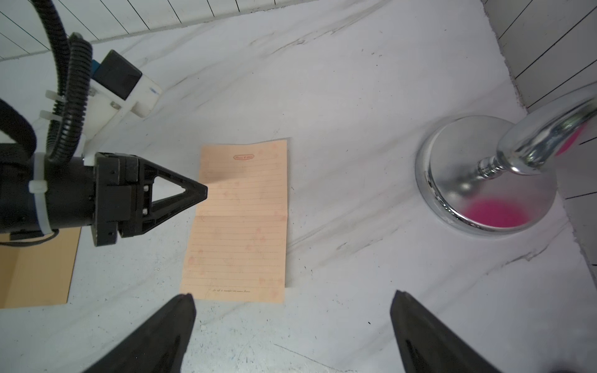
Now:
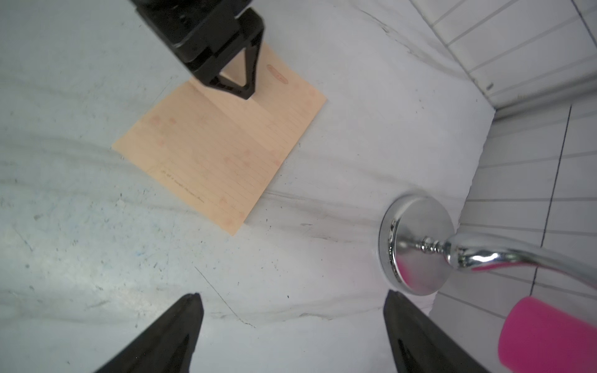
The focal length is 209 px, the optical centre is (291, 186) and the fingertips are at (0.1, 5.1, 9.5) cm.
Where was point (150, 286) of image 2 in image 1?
out of view
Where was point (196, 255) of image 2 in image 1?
[270, 334]
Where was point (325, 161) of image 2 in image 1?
[322, 181]
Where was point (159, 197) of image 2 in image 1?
[222, 306]
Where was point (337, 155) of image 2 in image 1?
[329, 167]
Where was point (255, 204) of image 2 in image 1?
[286, 263]
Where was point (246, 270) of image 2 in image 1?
[315, 322]
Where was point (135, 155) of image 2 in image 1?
[193, 292]
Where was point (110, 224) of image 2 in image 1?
[205, 346]
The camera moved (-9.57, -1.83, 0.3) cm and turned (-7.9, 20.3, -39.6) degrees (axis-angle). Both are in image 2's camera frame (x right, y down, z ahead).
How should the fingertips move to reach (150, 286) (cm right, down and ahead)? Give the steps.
In image 1: out of view, so can't triangulate
Depth by eye ≈ 21.2 cm
Right of the camera ≈ -14.4 cm
Down from the camera ≈ 9.5 cm
From the fingertips = (right, down, depth) - fingertips = (-14.4, 9.5, 21.2) - (0.1, 5.1, 9.5) = (-14.5, 4.4, 11.7) cm
Would the fingertips close on that exact spot? no
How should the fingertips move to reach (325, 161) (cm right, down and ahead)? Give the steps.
In image 1: (322, 181)
Lens distortion: small
Without the rotation = (322, 181) rotated by (7.9, -20.3, 39.6) degrees = (259, 150)
Shift in x = 259 - 325 = -66 px
Pixels from centre = 259 - 291 = -32 px
Depth = (focal length * move right - pixels from centre * move ahead) / shift = (209 * (-9.57) - (-32) * 0.3) / (-66) = (-2000.13 - (-9.6)) / (-66) = -1990.53 / (-66) = 30.2 cm
Right of the camera ≈ 4.9 cm
Down from the camera ≈ -3.3 cm
From the fingertips = (right, down, depth) - fingertips = (4.9, -3.3, 30.2) - (0.1, 5.1, 9.5) = (4.8, -8.4, 20.7) cm
Would the fingertips close on that exact spot? no
